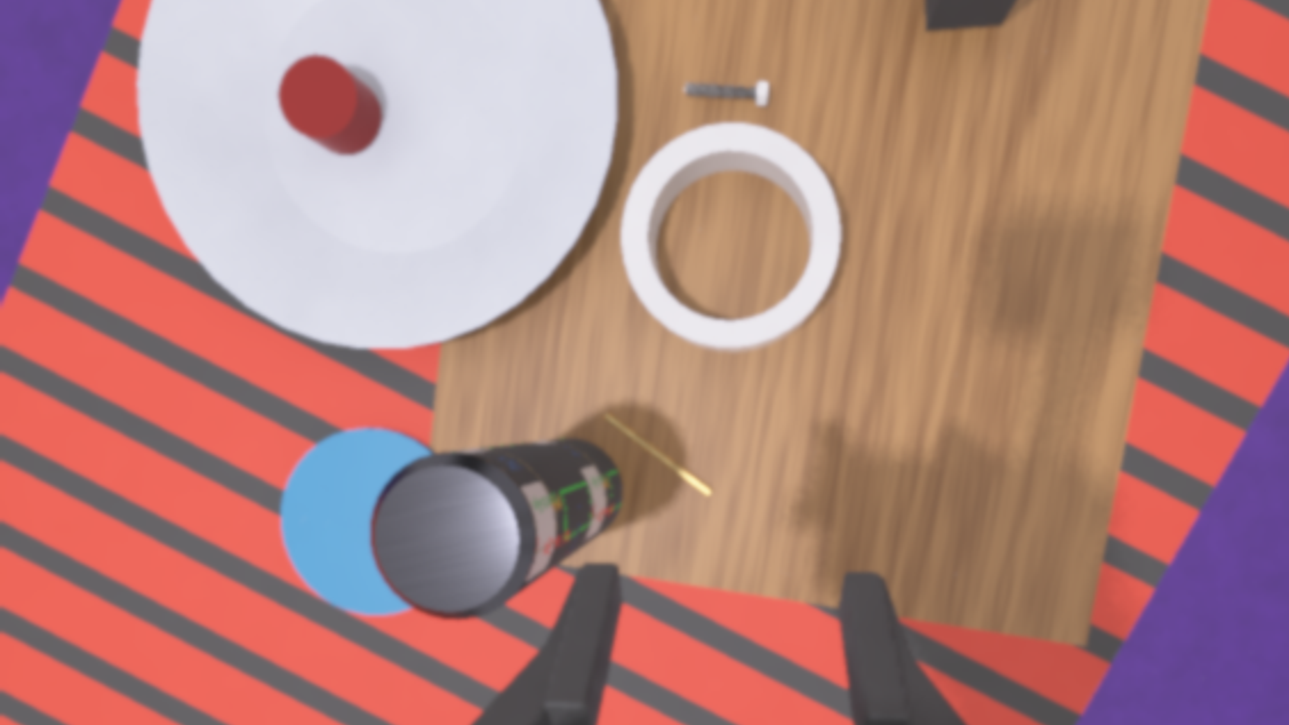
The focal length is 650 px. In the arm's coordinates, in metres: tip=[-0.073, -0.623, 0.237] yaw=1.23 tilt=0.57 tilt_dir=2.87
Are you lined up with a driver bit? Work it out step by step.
Driver bit: pixel (659, 453)
Going straight down, the gripper lands at: (750, 483)
Error right in the image ≈ -0.046 m
Error up in the image ≈ 0.012 m
Image right, in the arm's axes = (cos(yaw), sin(yaw)) = (cos(1.23), sin(1.23)) = (0.334, 0.942)
Image up, in the arm's axes = (-sin(yaw), cos(yaw)) = (-0.942, 0.334)
Move = error right × image right + error up × image up = -0.046 × (0.334, 0.942) + 0.012 × (-0.942, 0.334) = (-0.027, -0.039) m
Goal = tip + move = (-0.073, -0.623) + (-0.027, -0.039) = (-0.100, -0.662) m
Distance to move = √((-0.027)² + (-0.039)²) = 0.047 m
Lined up (within 0.02 m)? 0.047 ≥ 0.02, so no
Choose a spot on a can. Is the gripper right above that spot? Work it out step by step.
Can: pixel (490, 522)
Going straight down, the gripper lands at: (750, 483)
Error right in the image ≈ -0.076 m
Error up in the image ≈ -0.001 m
Image right, in the arm's axes = (cos(yaw), sin(yaw)) = (cos(1.23), sin(1.23)) = (0.334, 0.942)
Image up, in the arm's axes = (-sin(yaw), cos(yaw)) = (-0.942, 0.334)
Move = error right × image right + error up × image up = -0.076 × (0.334, 0.942) + (-0.001) × (-0.942, 0.334) = (-0.024, -0.072) m
Goal = tip + move = (-0.073, -0.623) + (-0.024, -0.072) = (-0.097, -0.695) m
Distance to move = √((-0.024)² + (-0.072)²) = 0.076 m
Lined up (within 0.02 m)? 0.076 ≥ 0.02, so no
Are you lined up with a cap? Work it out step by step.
Cap: pixel (330, 106)
Going straight down, the gripper lands at: (750, 483)
Error right in the image ≈ -0.200 m
Error up in the image ≈ 0.168 m
Image right, in the arm's axes = (cos(yaw), sin(yaw)) = (cos(1.23), sin(1.23)) = (0.334, 0.942)
Image up, in the arm's axes = (-sin(yaw), cos(yaw)) = (-0.942, 0.334)
Move = error right × image right + error up × image up = -0.200 × (0.334, 0.942) + 0.168 × (-0.942, 0.334) = (-0.225, -0.132) m
Goal = tip + move = (-0.073, -0.623) + (-0.225, -0.132) = (-0.298, -0.755) m
Distance to move = √((-0.225)² + (-0.132)²) = 0.261 m
Lined up (within 0.02 m)? 0.261 ≥ 0.02, so no
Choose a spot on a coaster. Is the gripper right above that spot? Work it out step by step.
Coaster: pixel (341, 513)
Going straight down, the gripper lands at: (750, 483)
Error right in the image ≈ -0.209 m
Error up in the image ≈ -0.024 m
Image right, in the arm's axes = (cos(yaw), sin(yaw)) = (cos(1.23), sin(1.23)) = (0.334, 0.942)
Image up, in the arm's axes = (-sin(yaw), cos(yaw)) = (-0.942, 0.334)
Move = error right × image right + error up × image up = -0.209 × (0.334, 0.942) + (-0.024) × (-0.942, 0.334) = (-0.047, -0.205) m
Goal = tip + move = (-0.073, -0.623) + (-0.047, -0.205) = (-0.120, -0.828) m
Distance to move = √((-0.047)² + (-0.205)²) = 0.210 m
Lined up (within 0.02 m)? 0.210 ≥ 0.02, so no
